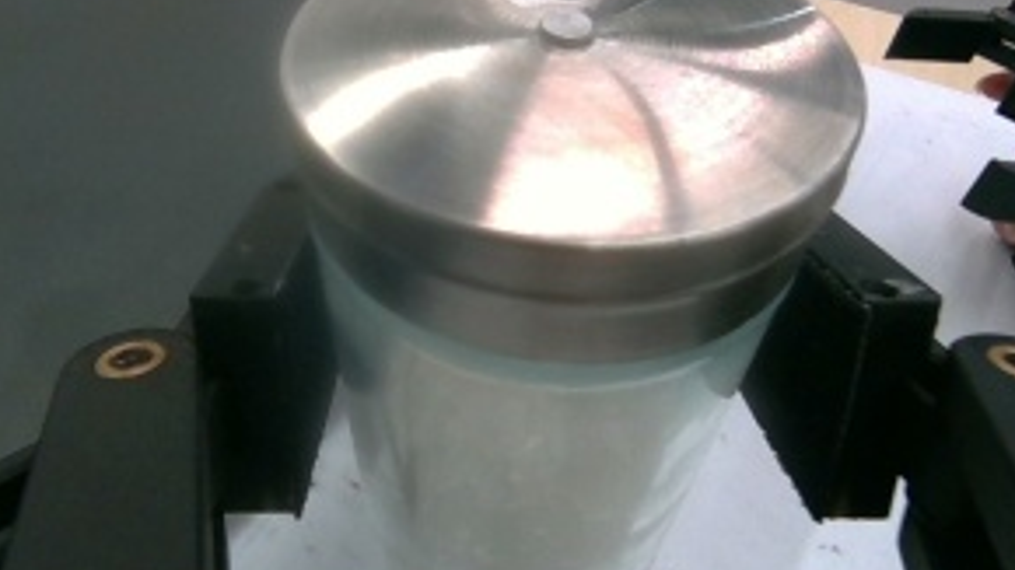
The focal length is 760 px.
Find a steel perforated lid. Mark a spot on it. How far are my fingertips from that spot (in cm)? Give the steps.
Where the fingertips would meet: pixel (517, 247), depth ≈ 11.4 cm
Steel perforated lid: pixel (579, 99), depth ≈ 5.1 cm
Forward = object depth - fingertip depth = 5.1 - 11.4 = -6.3 cm
Right of the fingertips ≈ -0.1 cm
Down from the fingertips ≈ -1.4 cm
Distance = √(forward² + right² + down²) = √((-6.3)² + (-0.1)² + (-1.4)²) = 6.5 cm
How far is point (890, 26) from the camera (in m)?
0.57
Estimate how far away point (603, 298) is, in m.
0.05
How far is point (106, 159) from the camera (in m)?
0.21
